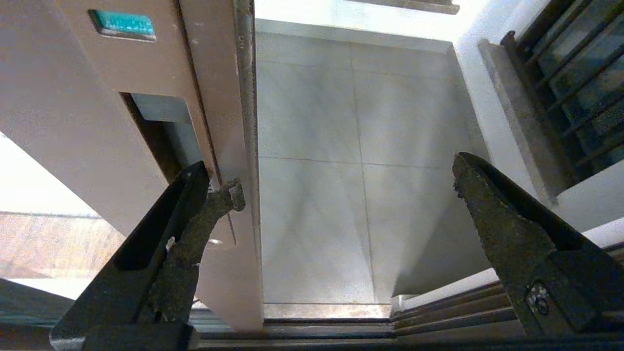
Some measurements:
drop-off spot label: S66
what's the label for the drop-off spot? the drop-off spot is labelled S66.
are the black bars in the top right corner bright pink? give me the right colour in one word black
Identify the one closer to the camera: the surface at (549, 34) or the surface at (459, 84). The surface at (549, 34).
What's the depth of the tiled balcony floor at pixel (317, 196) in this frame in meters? 1.32 meters.
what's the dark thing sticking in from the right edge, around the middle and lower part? a black gripper finger
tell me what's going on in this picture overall the camera is looking past an open door or sliding panel onto a floor of pale tiles with white edging around it. there are dark bars in the top right, and two black gripper fingers reach in from the left and right. the left finger is right up against the edge of the panel.
